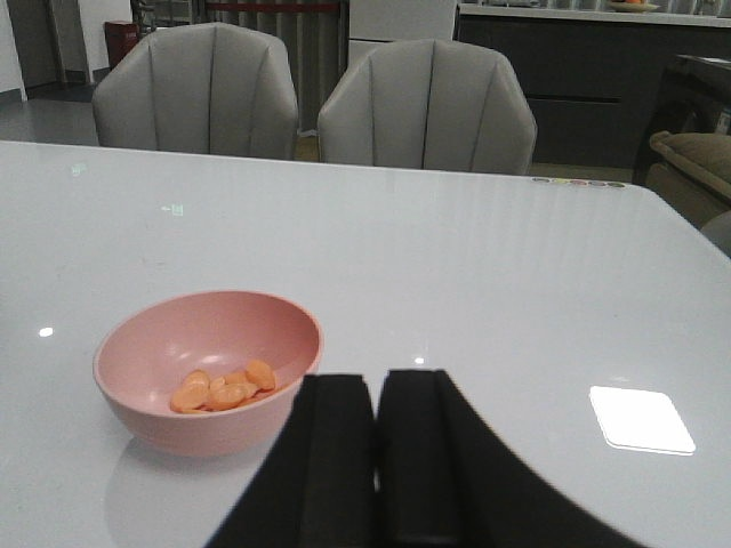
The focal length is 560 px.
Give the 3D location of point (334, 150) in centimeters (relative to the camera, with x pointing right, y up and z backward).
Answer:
(-6.3, 24.8, -125.8)

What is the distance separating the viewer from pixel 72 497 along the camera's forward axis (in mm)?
311

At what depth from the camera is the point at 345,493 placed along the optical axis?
85 mm

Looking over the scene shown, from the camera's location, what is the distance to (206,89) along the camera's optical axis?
139.6 centimetres

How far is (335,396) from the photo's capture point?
110mm

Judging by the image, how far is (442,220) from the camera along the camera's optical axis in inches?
27.96

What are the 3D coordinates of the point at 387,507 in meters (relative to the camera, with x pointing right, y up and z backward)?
(0.004, -0.037, -0.084)

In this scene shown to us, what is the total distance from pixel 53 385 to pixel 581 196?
0.697 meters

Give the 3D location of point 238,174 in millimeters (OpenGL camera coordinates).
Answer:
(-187, 130, -847)

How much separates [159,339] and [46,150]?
2.267ft

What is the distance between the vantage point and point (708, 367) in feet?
1.482

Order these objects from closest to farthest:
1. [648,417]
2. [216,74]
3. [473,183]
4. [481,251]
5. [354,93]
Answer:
1. [648,417]
2. [481,251]
3. [473,183]
4. [354,93]
5. [216,74]

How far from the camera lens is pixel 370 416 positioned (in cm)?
10.6

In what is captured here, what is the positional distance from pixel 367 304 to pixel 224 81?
3.422 ft

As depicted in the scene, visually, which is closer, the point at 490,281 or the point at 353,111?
the point at 490,281

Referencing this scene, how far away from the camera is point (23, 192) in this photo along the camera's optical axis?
740mm

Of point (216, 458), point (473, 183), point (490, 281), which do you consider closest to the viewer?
point (216, 458)

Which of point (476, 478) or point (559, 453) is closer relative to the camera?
point (476, 478)

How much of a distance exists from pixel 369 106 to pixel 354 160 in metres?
0.128

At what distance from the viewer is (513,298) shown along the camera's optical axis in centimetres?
53.8

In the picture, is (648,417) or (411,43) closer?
(648,417)

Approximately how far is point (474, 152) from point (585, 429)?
98.4 cm

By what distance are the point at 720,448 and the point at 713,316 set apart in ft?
0.633
